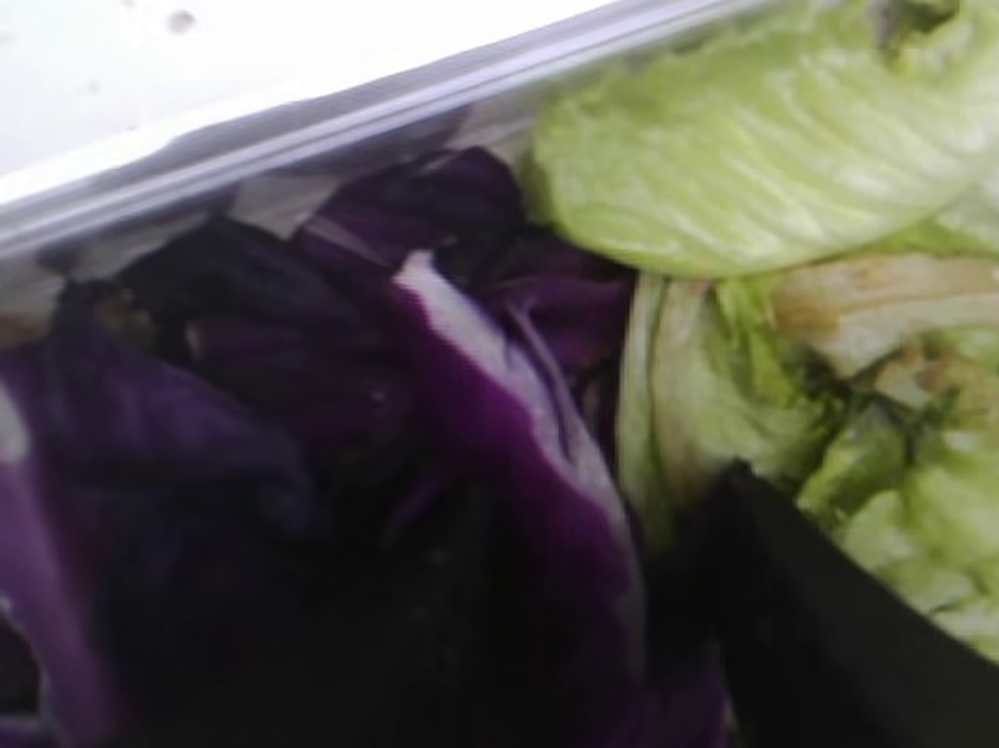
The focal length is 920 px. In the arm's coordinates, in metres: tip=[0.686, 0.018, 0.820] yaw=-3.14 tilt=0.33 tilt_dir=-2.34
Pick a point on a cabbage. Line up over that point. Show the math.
Cabbage: pixel (488, 417)
Where the gripper would land: (609, 548)
Gap right in the picture ≈ -0.016 m
Gap up in the picture ≈ 0.019 m
Picture right, in the arm's axes = (cos(yaw), sin(yaw)) = (cos(-3.14), sin(-3.14)) = (-1.000, -0.002)
Picture up, in the arm's axes = (-sin(yaw), cos(yaw)) = (0.002, -1.000)
Move = gap right · picture right + gap up · picture up = -0.016 · (-1.000, -0.002) + 0.019 · (0.002, -1.000) = (0.016, -0.019) m
New position = tip + move = (0.686, 0.018) + (0.016, -0.019) = (0.702, -0.001) m
Length of the move = √(0.016² + (-0.019)²) = 0.025 m
Lined up before the move (within 0.02 m)? 0.025 ≥ 0.02, so no
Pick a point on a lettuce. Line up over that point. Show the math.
Lettuce: pixel (806, 175)
Where the gripper would land: (609, 548)
Gap right in the picture ≈ 0.024 m
Gap up in the picture ≈ 0.049 m
Picture right, in the arm's axes = (cos(yaw), sin(yaw)) = (cos(-3.14), sin(-3.14)) = (-1.000, -0.002)
Picture up, in the arm's axes = (-sin(yaw), cos(yaw)) = (0.002, -1.000)
Move = gap right · picture right + gap up · picture up = 0.024 · (-1.000, -0.002) + 0.049 · (0.002, -1.000) = (-0.024, -0.049) m
New position = tip + move = (0.686, 0.018) + (-0.024, -0.049) = (0.662, -0.031) m
Length of the move = √((-0.024)² + (-0.049)²) = 0.055 m
Lined up before the move (within 0.02 m)? 0.055 ≥ 0.02, so no
